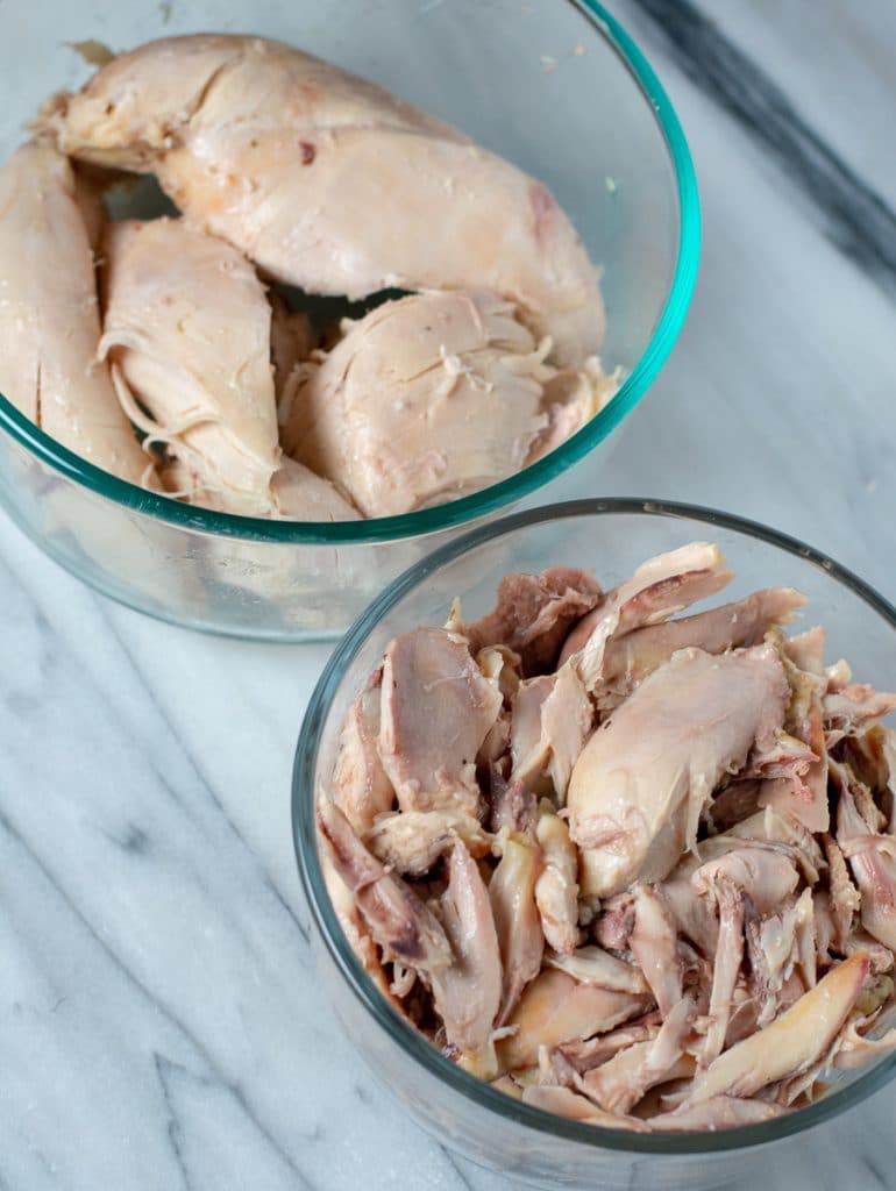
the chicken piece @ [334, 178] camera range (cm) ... 61.0
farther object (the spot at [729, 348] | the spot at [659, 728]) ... spot at [729, 348]
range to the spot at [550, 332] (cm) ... 62.3
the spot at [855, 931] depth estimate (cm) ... 52.2
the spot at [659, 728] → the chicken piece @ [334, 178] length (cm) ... 19.0
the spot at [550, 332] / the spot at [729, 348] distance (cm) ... 7.6
